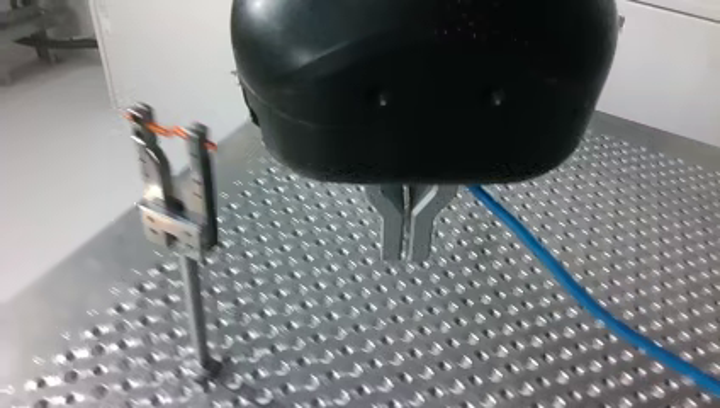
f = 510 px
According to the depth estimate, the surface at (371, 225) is 42.2 centimeters from the camera.
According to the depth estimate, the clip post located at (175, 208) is 22.5 centimeters from the camera.
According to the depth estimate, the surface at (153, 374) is 30.1 centimeters from the camera.
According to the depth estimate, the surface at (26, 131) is 156.3 centimeters from the camera.
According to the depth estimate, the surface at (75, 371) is 29.5 centimeters from the camera.
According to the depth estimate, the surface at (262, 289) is 35.8 centimeters from the camera.
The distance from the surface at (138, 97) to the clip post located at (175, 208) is 159.1 centimeters.
